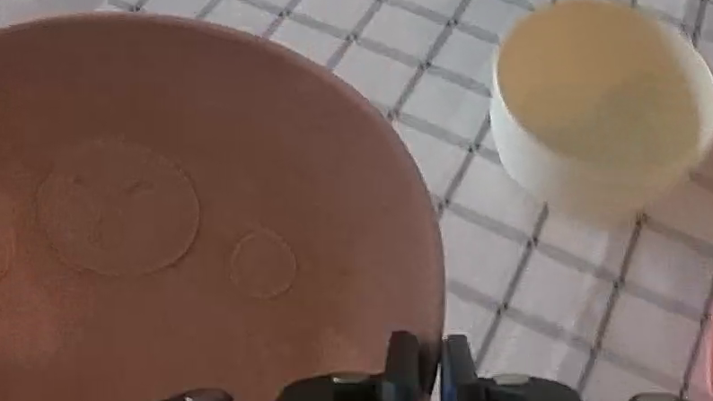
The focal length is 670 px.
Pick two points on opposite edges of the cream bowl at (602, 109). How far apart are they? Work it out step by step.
Actual size ≈ 10.8 cm
Edges: (508, 31), (683, 181)
Apparent size = √((683 - 508)² + (181 - 31)²) = 230 px
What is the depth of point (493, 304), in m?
0.303
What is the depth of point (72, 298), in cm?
17.1
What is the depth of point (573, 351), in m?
0.293
